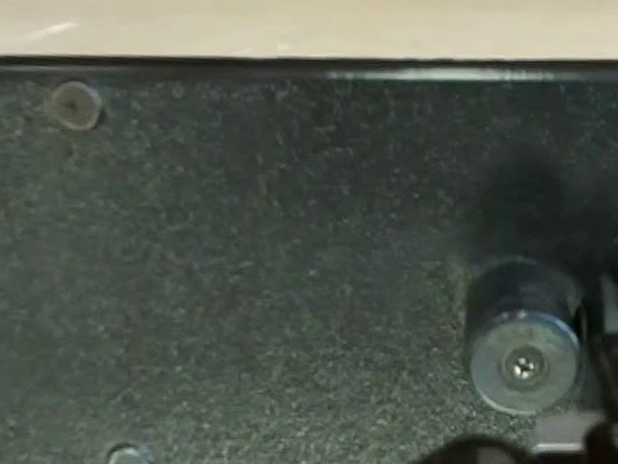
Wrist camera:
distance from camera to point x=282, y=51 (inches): 9.3
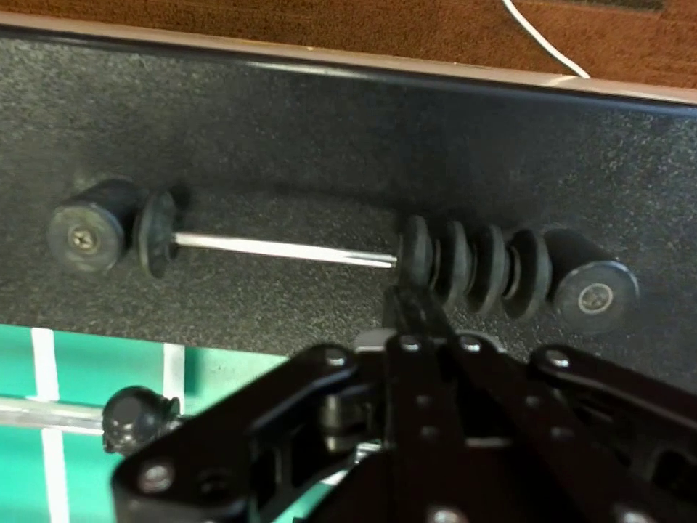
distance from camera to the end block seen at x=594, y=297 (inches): 7.1
